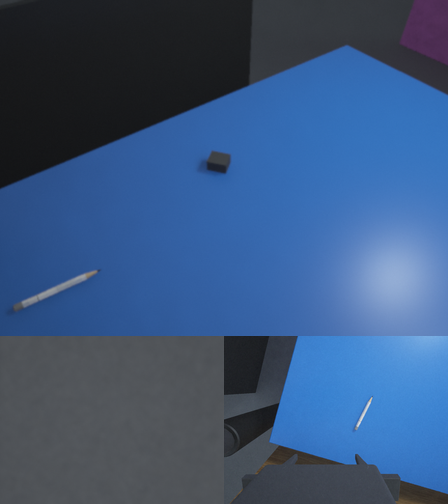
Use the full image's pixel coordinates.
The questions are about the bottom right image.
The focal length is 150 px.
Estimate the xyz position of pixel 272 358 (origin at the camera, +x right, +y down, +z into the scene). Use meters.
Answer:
(-0.422, -0.405, 1.004)

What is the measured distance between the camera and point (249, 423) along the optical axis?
43.4 cm

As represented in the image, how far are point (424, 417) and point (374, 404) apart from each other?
0.14 m

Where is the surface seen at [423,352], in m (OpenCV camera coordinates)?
(0.213, -0.166, 0.368)

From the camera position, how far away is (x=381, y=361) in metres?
0.37

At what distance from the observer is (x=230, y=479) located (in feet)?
3.83

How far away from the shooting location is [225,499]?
1.20 m

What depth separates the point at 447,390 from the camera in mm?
391

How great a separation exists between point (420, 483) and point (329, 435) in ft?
1.01

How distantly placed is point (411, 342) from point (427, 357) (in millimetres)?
55

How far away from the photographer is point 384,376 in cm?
37.6

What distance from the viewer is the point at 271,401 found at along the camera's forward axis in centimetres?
106.0

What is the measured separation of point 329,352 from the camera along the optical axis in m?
0.36

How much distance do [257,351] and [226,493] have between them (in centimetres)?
109.7
